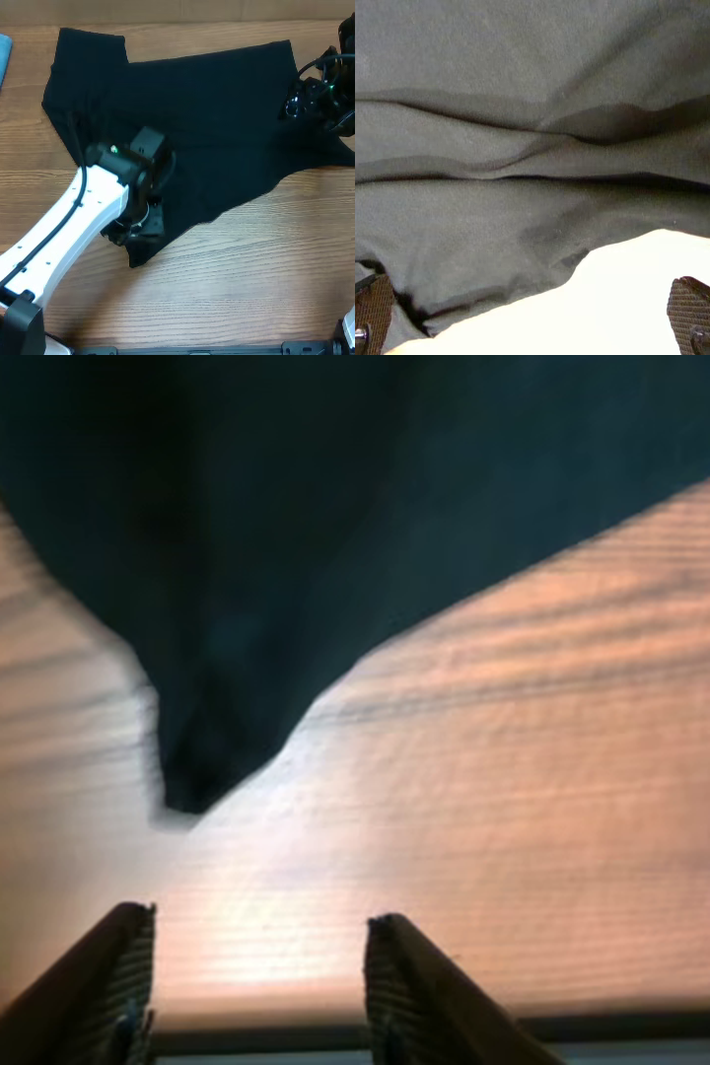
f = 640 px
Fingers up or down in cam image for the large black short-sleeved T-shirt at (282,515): up
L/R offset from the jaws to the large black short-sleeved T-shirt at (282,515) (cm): right 0.5
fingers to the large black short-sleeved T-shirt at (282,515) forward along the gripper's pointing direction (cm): 9.4
